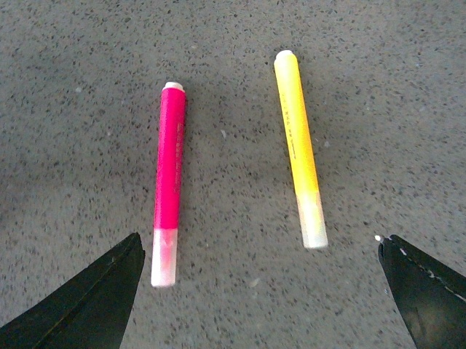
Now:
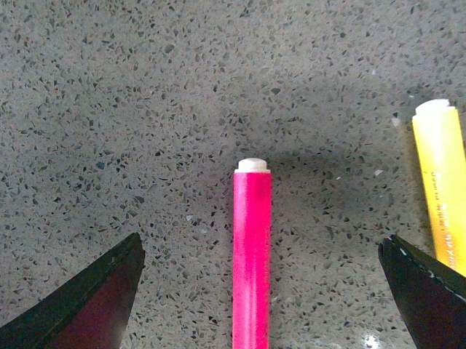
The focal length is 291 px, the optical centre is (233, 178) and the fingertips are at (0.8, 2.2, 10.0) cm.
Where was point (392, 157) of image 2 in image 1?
[263, 88]
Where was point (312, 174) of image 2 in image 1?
[213, 97]
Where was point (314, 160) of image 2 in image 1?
[215, 89]
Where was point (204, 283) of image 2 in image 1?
[140, 165]
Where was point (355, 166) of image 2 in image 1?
[240, 93]
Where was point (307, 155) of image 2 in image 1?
[210, 86]
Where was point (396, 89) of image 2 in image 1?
[267, 48]
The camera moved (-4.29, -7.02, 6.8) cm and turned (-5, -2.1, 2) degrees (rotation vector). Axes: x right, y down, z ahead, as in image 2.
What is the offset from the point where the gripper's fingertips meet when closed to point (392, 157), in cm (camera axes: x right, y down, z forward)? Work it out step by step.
Same point in image 1: (263, 88)
Lens distortion: small
Without the rotation = (263, 88) rotated by (5, 2.1, -2) degrees = (271, 58)
Shift in x = 271 − 392 = -121 px
Pixels from centre = 271 − 233 = 38 px
Depth = (focal length × move right − pixels from centre × move ahead) / shift = (291 × (-4.29) − 38 × 6.8) / (-121) = (-1248.39 − 258.4) / (-121) = -1506.79 / (-121) = 12.5 cm
Right of the camera = (x − centre x) × depth / focal length = (392 − 233) × 12.5 / 291 = 6.8 cm
Down from the camera = (y − centre y) × depth / focal length = (157 − 178) × 12.5 / 291 = -0.9 cm
From the fingertips = (right, down, depth) − fingertips = (6.8, -0.9, 12.5) − (0.8, 2.2, 10.0) = (6.0, -3.1, 2.5) cm
Would the fingertips close on that exact spot? no
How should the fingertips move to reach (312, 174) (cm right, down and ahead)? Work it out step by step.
Same point in image 1: (213, 97)
Lens distortion: small
Without the rotation = (213, 97) rotated by (5, 2.1, -2) degrees = (220, 70)
Shift in y = 70 − 174 = -104 px
Pixels from centre = 70 − 178 = -108 px
Depth = (focal length × move down − pixels from centre × move ahead) / shift = (291 × (-7.02) − (-108) × 6.8) / (-104) = (-2042.82 − (-734.4)) / (-104) = -1308.42 / (-104) = 12.6 cm
Right of the camera = (x − centre x) × depth / focal length = (312 − 233) × 12.6 / 291 = 3.4 cm
Down from the camera = (y − centre y) × depth / focal length = (174 − 178) × 12.6 / 291 = -0.2 cm
From the fingertips = (right, down, depth) − fingertips = (3.4, -0.2, 12.6) − (0.8, 2.2, 10.0) = (2.6, -2.4, 2.6) cm
Would the fingertips close on that exact spot? no
